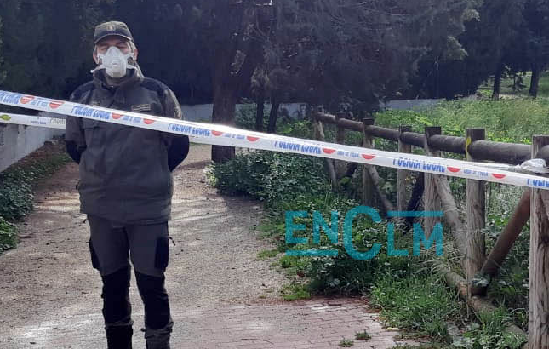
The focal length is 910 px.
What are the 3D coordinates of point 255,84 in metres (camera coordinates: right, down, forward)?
(-0.38, -1.96, 19.90)

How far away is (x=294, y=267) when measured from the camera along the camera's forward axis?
829 cm

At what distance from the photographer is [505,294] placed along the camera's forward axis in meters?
5.65

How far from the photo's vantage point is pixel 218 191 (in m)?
15.5

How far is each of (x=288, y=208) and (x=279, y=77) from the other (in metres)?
8.01

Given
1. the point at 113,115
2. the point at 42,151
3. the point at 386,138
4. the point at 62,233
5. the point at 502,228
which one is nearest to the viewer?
the point at 113,115

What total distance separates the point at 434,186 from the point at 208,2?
13.4 metres

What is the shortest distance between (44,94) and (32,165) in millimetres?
3157

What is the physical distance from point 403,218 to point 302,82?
33.5 feet

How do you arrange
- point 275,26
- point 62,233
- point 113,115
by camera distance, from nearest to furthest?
point 113,115, point 62,233, point 275,26

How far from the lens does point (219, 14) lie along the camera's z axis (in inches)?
741

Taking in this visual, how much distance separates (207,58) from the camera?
26.6 metres

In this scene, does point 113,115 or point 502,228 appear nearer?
point 113,115

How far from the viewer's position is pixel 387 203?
9.24 meters

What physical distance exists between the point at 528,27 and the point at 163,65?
24.6 meters

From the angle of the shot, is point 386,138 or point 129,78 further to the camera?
point 386,138

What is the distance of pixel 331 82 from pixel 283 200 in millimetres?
7205

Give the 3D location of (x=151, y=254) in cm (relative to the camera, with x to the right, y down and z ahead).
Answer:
(-66, 44, 506)

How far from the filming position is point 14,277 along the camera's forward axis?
8.80m

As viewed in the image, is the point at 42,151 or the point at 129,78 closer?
the point at 129,78

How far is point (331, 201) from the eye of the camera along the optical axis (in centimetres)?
1053

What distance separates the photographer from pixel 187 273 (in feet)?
28.7

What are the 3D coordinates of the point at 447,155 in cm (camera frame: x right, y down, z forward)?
(137, -15, 714)
